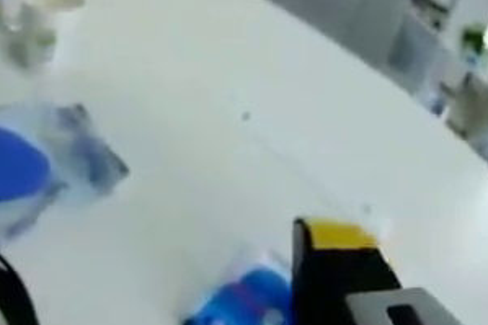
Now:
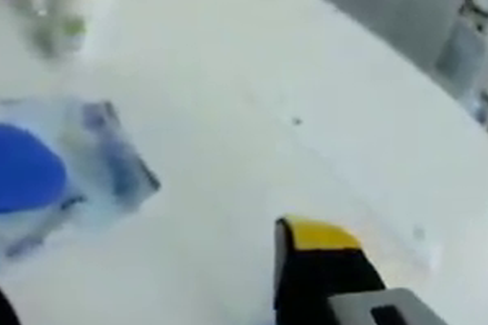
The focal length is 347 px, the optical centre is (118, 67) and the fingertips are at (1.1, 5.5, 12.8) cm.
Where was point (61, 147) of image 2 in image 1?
[43, 144]
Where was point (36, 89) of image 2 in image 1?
[17, 95]
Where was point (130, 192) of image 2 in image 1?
[104, 178]
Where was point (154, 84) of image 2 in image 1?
[118, 88]
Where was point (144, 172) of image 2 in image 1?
[115, 161]
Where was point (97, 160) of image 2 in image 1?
[74, 154]
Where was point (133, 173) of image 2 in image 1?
[105, 163]
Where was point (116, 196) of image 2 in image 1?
[92, 182]
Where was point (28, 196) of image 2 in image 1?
[18, 186]
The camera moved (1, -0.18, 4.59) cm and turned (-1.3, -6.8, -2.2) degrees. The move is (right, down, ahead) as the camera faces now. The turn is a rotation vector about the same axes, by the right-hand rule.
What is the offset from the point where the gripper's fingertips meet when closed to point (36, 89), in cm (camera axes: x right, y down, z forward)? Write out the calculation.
Same point in image 1: (17, 95)
Lens distortion: too large to triangulate
Depth: about 30.8 cm
Right of the camera = (x - centre x) * depth / focal length = (36 - 118) * 30.8 / 347 = -7.3 cm
Down from the camera = (y - centre y) * depth / focal length = (89 - 67) * 30.8 / 347 = 2.0 cm
Offset = (right, down, depth) - fingertips = (-7.3, 2.0, 30.8) - (1.1, 5.5, 12.8) = (-8.4, -3.5, 18.0) cm
Would closing now pinch that exact spot? no
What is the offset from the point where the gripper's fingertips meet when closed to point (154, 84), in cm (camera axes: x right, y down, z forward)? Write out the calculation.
Same point in image 1: (118, 88)
Lens distortion: small
Without the rotation = (118, 88) rotated by (1.3, 6.8, 2.2) degrees = (159, 81)
Parallax in x = 159 - 154 = 5 px, too small to triangulate
Depth: about 34.9 cm
Right of the camera = (x - centre x) * depth / focal length = (154 - 118) * 34.9 / 347 = 3.6 cm
Down from the camera = (y - centre y) * depth / focal length = (84 - 67) * 34.9 / 347 = 1.7 cm
Offset = (right, down, depth) - fingertips = (3.6, 1.7, 34.9) - (1.1, 5.5, 12.8) = (2.5, -3.8, 22.1) cm
Would closing now pinch that exact spot? no
